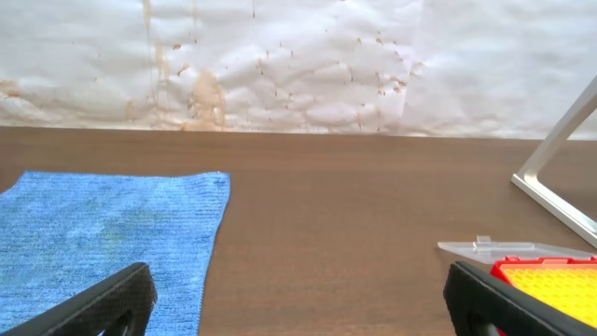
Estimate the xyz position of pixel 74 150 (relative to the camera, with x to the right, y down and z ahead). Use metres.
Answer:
(-0.376, -0.032, 0.516)

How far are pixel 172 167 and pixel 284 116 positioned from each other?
244 mm

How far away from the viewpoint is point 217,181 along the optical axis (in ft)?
1.427

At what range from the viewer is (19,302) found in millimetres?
263

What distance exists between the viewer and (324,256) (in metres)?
0.336

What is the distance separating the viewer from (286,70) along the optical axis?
0.575 metres

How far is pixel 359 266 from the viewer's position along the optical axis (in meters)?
0.326

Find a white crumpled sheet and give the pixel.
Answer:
(298, 56)

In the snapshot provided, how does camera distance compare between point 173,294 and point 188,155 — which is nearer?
point 173,294

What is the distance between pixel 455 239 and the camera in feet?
1.211

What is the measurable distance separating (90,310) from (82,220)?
35.1cm

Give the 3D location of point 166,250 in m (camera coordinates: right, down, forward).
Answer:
(-0.136, 0.088, 0.326)

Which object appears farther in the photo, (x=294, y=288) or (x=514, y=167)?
(x=514, y=167)

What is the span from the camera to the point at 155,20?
51.9cm

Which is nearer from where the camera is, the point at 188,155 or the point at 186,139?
the point at 188,155

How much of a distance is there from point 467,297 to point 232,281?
0.257 meters

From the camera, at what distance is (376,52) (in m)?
0.568

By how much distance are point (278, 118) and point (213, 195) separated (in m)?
0.259
